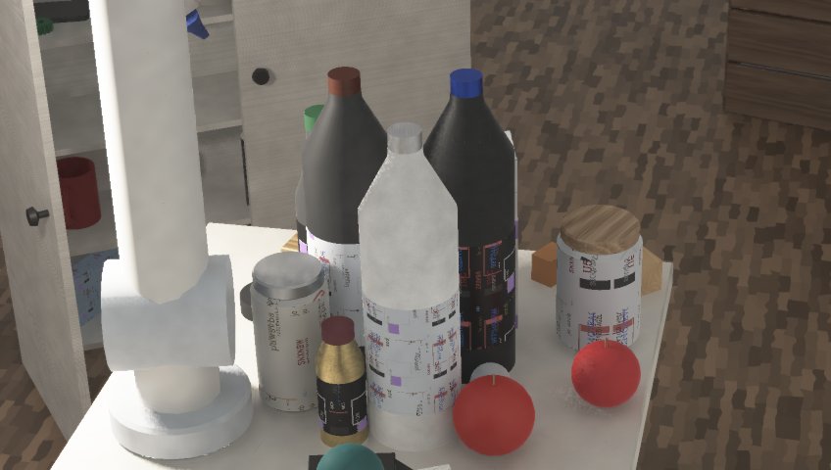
what is distance of the block at (x=545, y=265) to the camera
(Unit: m) It's roughly 1.94 m from the lens.
Tell me if the bottle at (x=410, y=298) is beyond 3 m from the camera. no
Between the jar at (x=599, y=276) and the block at (x=545, y=265), how far is it in m? Best guess: 0.16 m.
What is the depth value of the jar at (x=599, y=276) in m? That's 1.79 m.
What's the camera's distance to point (x=362, y=382) in m? Roughly 1.69 m.
What's the z-distance of point (x=243, y=408) from the camera in m? About 1.73 m.
Estimate the real-world distance between point (x=362, y=382) and point (x=577, y=318). (Unit: m) Just about 0.25 m.
